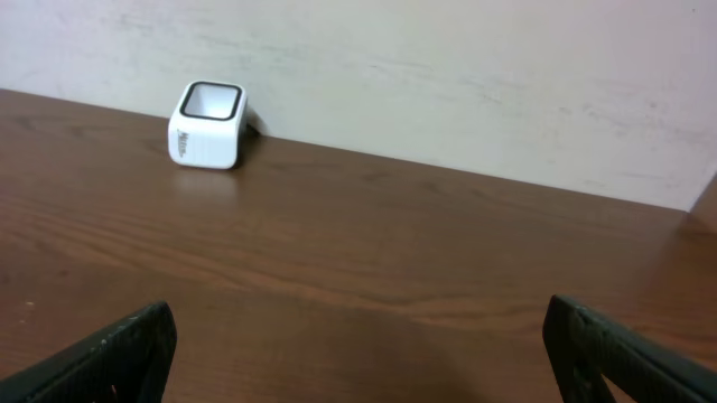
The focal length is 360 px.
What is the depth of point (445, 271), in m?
0.377
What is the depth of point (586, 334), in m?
0.079
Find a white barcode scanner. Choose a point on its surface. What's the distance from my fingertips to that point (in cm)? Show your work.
Where the fingertips would meet: pixel (354, 333), depth ≈ 9.5 cm
White barcode scanner: pixel (207, 121), depth ≈ 45.8 cm
Forward = object depth − fingertip depth = 45.8 − 9.5 = 36.3 cm
Right of the fingertips ≈ -18.6 cm
Down from the fingertips ≈ -13.4 cm
Total distance = √(forward² + right² + down²) = √(36.3² + (-18.6)² + (-13.4)²) = 42.9 cm
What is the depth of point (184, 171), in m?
0.470
